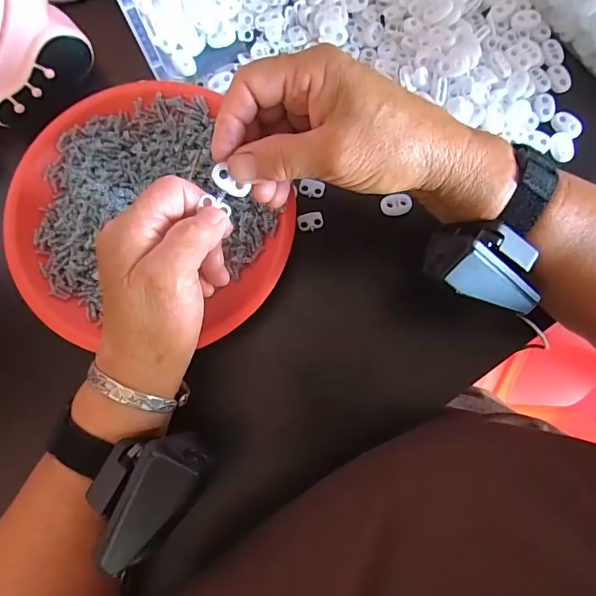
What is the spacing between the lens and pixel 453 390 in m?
0.321

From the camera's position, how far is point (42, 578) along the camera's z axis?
221 millimetres

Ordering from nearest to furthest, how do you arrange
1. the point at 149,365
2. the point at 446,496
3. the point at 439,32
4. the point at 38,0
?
the point at 446,496 → the point at 149,365 → the point at 38,0 → the point at 439,32

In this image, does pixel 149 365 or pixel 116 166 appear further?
pixel 116 166

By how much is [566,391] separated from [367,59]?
898mm

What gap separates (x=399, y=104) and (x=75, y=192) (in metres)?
0.235

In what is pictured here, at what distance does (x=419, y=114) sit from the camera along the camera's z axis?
8.79 inches

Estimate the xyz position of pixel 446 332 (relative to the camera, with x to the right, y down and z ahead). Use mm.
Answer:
(108, 25, 326)

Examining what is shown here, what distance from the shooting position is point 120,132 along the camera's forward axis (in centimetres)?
33.0

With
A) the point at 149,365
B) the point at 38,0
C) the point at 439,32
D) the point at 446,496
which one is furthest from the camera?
the point at 439,32

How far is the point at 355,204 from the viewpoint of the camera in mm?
335

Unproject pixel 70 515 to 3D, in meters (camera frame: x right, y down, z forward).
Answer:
(-0.116, 0.111, 0.228)

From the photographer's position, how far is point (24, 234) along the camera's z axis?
12.24 inches

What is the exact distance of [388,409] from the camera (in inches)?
12.98

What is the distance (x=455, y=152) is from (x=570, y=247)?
0.086m

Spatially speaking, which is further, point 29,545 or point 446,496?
point 29,545

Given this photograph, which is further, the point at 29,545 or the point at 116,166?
the point at 116,166

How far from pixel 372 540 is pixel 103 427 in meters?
0.140

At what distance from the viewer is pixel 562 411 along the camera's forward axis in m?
0.679

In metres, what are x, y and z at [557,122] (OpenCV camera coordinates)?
(0.196, -0.133, 0.340)

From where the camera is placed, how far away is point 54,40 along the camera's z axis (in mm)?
320

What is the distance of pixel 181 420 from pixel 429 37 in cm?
33.9

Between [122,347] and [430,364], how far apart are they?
213 mm
